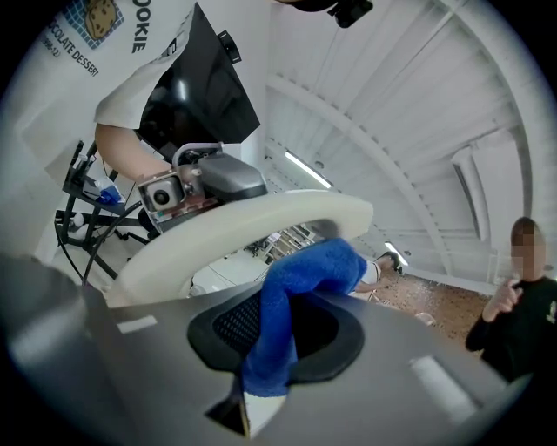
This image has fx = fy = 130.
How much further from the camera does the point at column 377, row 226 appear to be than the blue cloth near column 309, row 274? The depth of the point at column 377, row 226 exceeds that of the blue cloth near column 309, row 274 by 313.3 cm.
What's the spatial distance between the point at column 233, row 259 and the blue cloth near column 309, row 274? Taking depth into account, the point at column 233, row 259 and the blue cloth near column 309, row 274 are 305.5 cm apart.
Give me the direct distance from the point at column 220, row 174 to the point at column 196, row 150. Measured point to point, the point at column 220, row 174 and the point at column 196, row 150 are 10.0 cm apart.
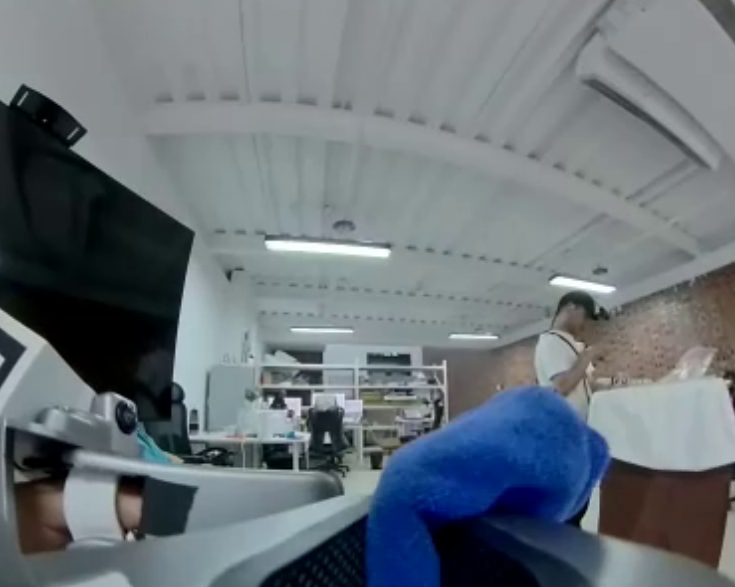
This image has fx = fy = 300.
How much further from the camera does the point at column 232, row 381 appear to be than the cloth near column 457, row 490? The depth of the point at column 232, row 381 exceeds that of the cloth near column 457, row 490 by 301.1 cm.
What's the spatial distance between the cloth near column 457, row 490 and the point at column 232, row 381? Taking depth into account, the cloth near column 457, row 490 and the point at column 232, row 381 are 347.5 cm apart.
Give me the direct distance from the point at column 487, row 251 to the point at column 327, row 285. Measured point to point, the point at column 487, row 251 and the point at column 327, row 285 are 242.9 cm apart.
